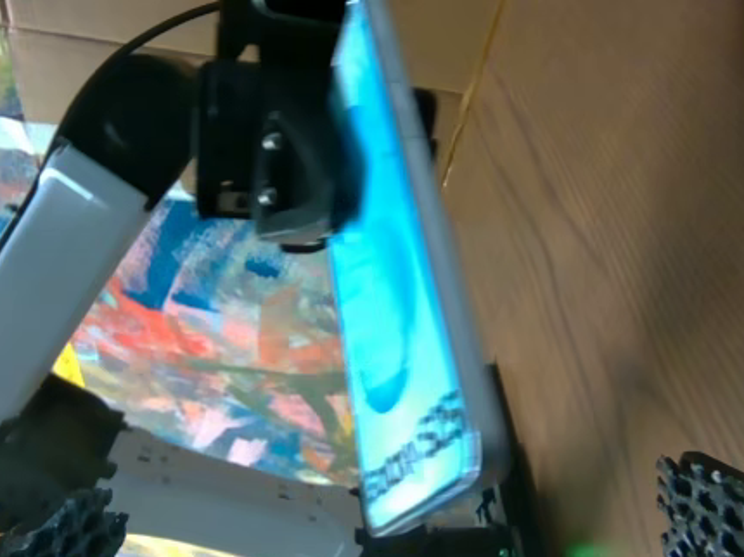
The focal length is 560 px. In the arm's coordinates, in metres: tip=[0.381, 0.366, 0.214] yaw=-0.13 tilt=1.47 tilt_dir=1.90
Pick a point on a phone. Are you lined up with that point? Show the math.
Phone: pixel (431, 424)
Spot straight below the gripper: right of the image
Offset right in the image ≈ -0.005 m
Offset up in the image ≈ 0.021 m
Image right, in the arm's axes = (cos(yaw), sin(yaw)) = (cos(-0.13), sin(-0.13)) = (0.992, -0.130)
Image up, in the arm's axes = (-sin(yaw), cos(yaw)) = (0.130, 0.992)
Move = offset right × image right + offset up × image up = -0.005 × (0.992, -0.130) + 0.021 × (0.130, 0.992) = (-0.002, 0.021) m
New position = tip + move = (0.381, 0.366) + (-0.002, 0.021) = (0.379, 0.387) m
Distance to move = √((-0.002)² + 0.021²) = 0.021 m
Lined up (within 0.02 m)? 0.021 ≥ 0.02, so no
